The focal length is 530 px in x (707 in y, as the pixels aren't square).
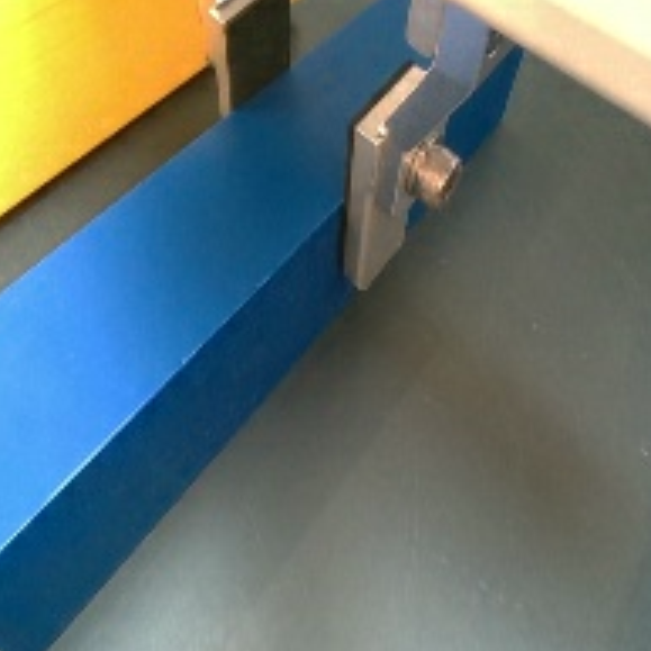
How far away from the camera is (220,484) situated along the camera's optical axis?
0.420 feet

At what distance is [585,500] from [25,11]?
176mm

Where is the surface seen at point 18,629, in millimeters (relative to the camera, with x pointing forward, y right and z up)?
(92, -56, -42)

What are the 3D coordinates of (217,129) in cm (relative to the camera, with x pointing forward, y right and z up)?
(12.9, -2.7, 3.7)

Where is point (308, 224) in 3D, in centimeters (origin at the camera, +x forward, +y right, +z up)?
(11.7, -0.4, 1.7)

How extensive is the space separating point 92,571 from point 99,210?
93mm

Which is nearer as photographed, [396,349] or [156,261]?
[156,261]

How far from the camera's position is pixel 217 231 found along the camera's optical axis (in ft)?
0.372

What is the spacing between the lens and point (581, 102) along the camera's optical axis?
0.215m

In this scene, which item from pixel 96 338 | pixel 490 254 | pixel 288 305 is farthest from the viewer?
pixel 490 254

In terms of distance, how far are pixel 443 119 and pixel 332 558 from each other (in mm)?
78

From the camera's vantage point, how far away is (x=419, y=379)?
5.82 inches

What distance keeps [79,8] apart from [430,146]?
0.358 feet

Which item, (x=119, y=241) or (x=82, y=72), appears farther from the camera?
(x=82, y=72)

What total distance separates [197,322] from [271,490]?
0.141 ft

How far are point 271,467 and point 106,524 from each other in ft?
0.142

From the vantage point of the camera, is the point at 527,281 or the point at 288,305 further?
the point at 527,281

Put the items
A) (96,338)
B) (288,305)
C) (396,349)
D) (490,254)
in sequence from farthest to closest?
(490,254)
(396,349)
(288,305)
(96,338)

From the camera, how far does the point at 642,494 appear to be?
13.9 centimetres

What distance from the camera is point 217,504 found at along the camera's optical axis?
126mm

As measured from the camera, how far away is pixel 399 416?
14.2 cm

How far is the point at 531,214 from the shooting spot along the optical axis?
0.182m

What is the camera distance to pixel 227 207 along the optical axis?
0.384ft
